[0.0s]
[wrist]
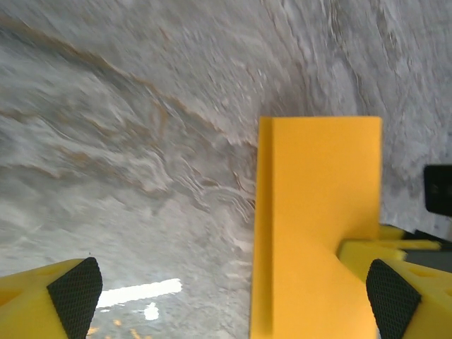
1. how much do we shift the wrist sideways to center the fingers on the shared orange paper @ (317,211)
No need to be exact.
right by 63 mm
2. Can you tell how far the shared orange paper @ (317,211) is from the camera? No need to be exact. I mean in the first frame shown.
around 203 mm
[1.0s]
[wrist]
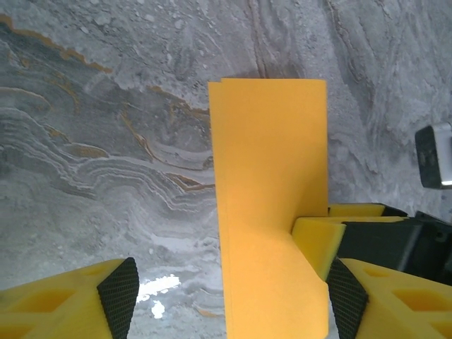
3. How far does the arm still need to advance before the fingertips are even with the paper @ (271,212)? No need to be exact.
around 86 mm
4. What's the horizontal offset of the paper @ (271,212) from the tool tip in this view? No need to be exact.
right by 26 mm
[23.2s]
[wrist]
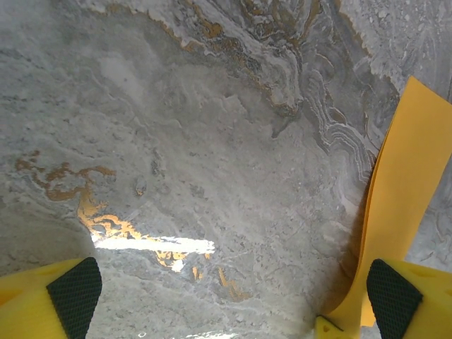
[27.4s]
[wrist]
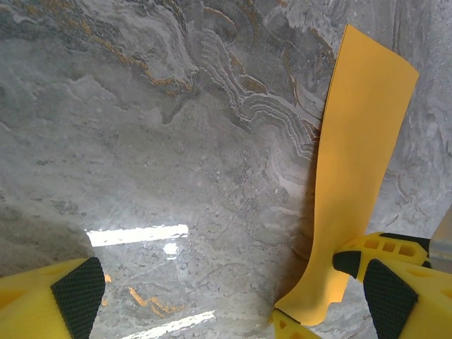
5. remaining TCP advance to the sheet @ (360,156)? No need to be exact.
around 107 mm
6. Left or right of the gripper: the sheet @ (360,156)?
right
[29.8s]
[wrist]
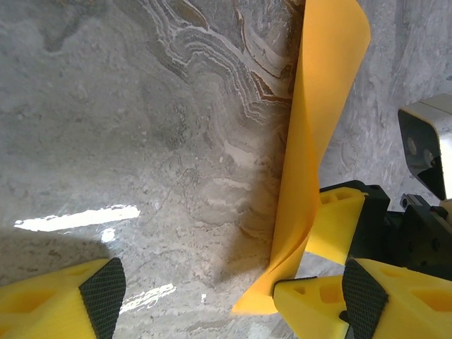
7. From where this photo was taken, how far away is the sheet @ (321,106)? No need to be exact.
around 172 mm
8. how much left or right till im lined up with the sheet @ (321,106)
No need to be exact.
right by 55 mm
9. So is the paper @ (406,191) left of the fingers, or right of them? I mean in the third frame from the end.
right
